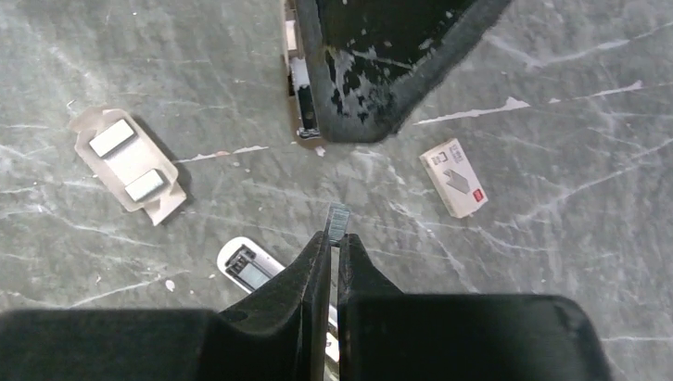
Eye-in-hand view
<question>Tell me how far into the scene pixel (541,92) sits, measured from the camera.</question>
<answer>Maybe 12.8 inches.</answer>
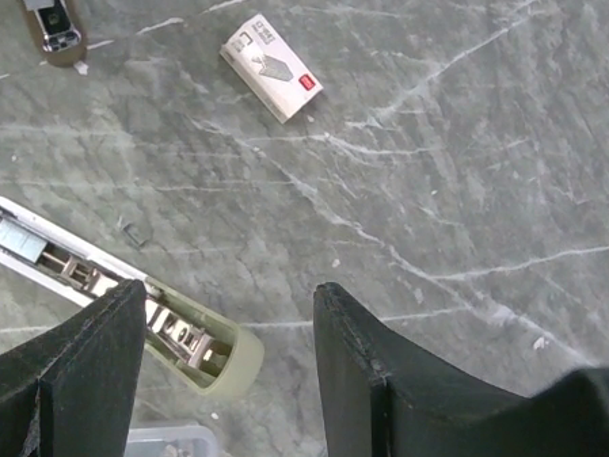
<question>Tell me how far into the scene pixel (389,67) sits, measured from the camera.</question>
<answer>Maybe 14.2 inches.</answer>
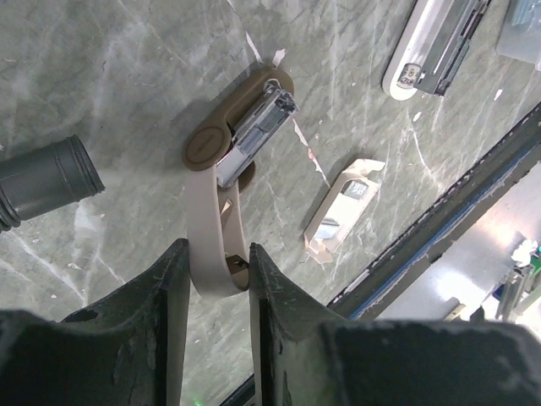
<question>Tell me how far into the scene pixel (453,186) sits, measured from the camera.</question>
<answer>Maybe 15.2 inches.</answer>
